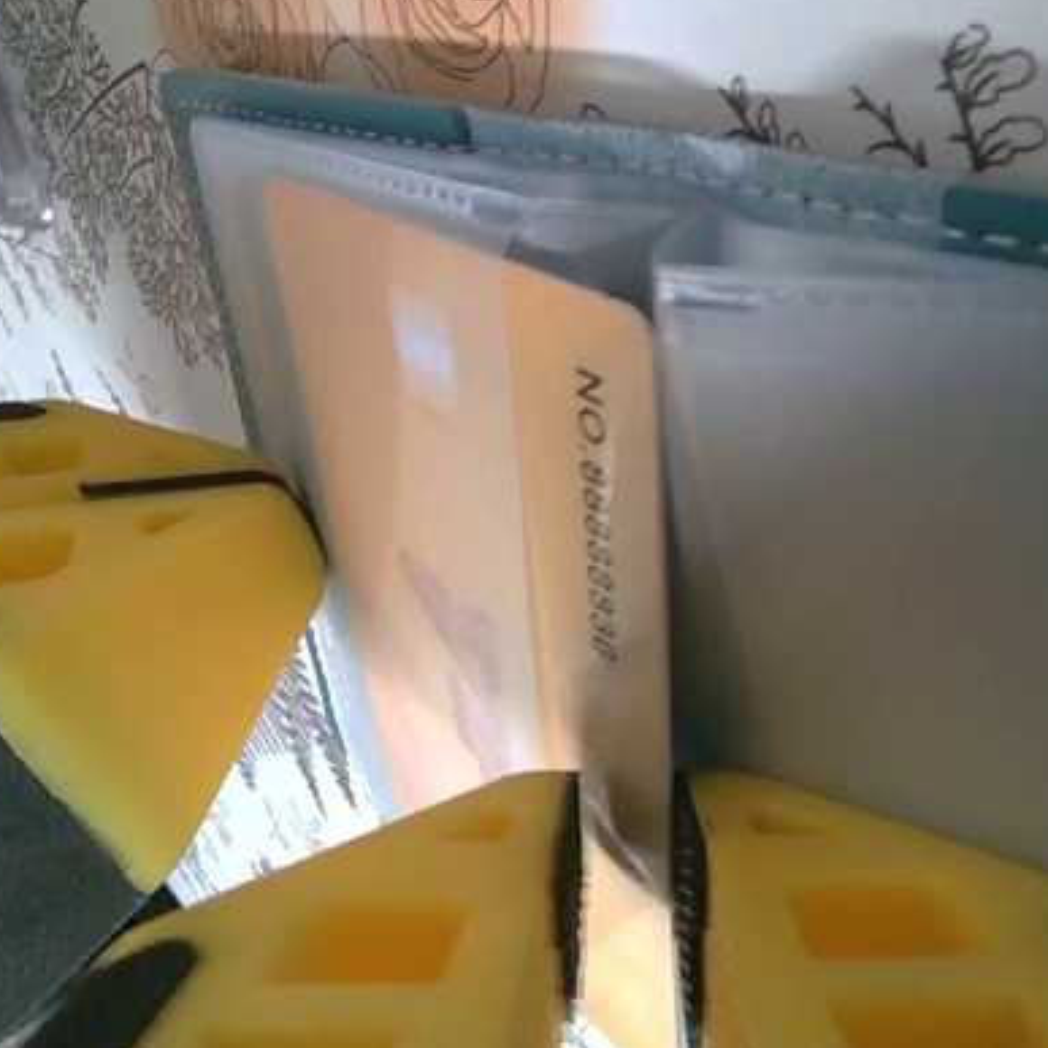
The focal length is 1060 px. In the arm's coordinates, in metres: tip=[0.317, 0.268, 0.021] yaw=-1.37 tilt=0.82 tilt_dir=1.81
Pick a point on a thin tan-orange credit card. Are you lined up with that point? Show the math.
Thin tan-orange credit card: at (461, 496)
Going straight down, the gripper lands at: (630, 816)
Offset right in the image ≈ -0.019 m
Offset up in the image ≈ 0.025 m
Image right, in the arm's axes = (cos(yaw), sin(yaw)) = (cos(-1.37), sin(-1.37)) = (0.199, -0.980)
Image up, in the arm's axes = (-sin(yaw), cos(yaw)) = (0.980, 0.199)
Move = offset right × image right + offset up × image up = -0.019 × (0.199, -0.980) + 0.025 × (0.980, 0.199) = (0.021, 0.024) m
Target = tip + move = (0.317, 0.268) + (0.021, 0.024) = (0.338, 0.292) m
Length of the move = √(0.021² + 0.024²) = 0.032 m
Lined up (within 0.02 m)? 0.032 ≥ 0.02, so no
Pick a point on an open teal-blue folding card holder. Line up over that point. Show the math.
Open teal-blue folding card holder: at (1043, 578)
Going straight down, the gripper lands at: (630, 816)
Offset right in the image ≈ 0.031 m
Offset up in the image ≈ 0.040 m
Image right, in the arm's axes = (cos(yaw), sin(yaw)) = (cos(-1.37), sin(-1.37)) = (0.199, -0.980)
Image up, in the arm's axes = (-sin(yaw), cos(yaw)) = (0.980, 0.199)
Move = offset right × image right + offset up × image up = 0.031 × (0.199, -0.980) + 0.040 × (0.980, 0.199) = (0.045, -0.022) m
Target = tip + move = (0.317, 0.268) + (0.045, -0.022) = (0.362, 0.246) m
Length of the move = √(0.045² + (-0.022)²) = 0.050 m
Lined up before moving (within 0.02 m)? 0.050 ≥ 0.02, so no
